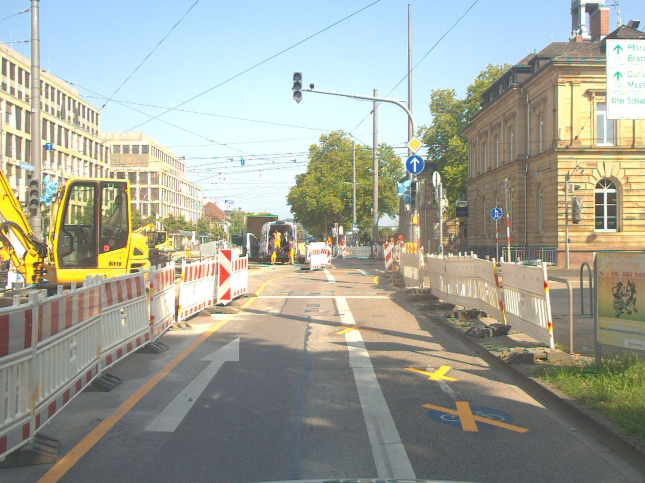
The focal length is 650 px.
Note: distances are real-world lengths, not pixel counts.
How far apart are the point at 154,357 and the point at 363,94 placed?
14.2 meters

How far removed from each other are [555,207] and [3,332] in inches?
1331

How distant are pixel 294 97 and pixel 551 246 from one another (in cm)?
2023

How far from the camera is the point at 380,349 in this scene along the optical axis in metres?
8.85

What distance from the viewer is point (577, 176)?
3369 centimetres

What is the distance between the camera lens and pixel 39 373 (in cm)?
459

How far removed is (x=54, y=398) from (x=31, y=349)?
1.00 metres

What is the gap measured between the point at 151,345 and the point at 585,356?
5.38 m

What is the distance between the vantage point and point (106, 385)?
6.54m

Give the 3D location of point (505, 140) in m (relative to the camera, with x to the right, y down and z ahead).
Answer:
(12.01, -6.33, 42.32)

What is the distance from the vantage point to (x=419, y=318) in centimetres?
1217

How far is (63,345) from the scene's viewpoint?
5.29m

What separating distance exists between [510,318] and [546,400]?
3638 millimetres

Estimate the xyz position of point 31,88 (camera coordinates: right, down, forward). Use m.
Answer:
(-9.06, -4.54, 20.50)

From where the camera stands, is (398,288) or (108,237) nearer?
(108,237)

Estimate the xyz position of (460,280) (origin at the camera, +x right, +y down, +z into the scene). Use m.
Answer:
(2.83, 0.76, 13.23)

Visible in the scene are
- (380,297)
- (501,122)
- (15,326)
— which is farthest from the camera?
(501,122)

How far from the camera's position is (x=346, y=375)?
7.30 m

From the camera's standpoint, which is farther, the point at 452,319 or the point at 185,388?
the point at 452,319

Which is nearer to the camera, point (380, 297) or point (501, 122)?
point (380, 297)

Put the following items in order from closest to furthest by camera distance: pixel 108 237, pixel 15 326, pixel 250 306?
pixel 15 326, pixel 108 237, pixel 250 306

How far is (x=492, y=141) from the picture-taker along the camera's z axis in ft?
149

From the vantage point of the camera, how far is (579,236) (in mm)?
34211
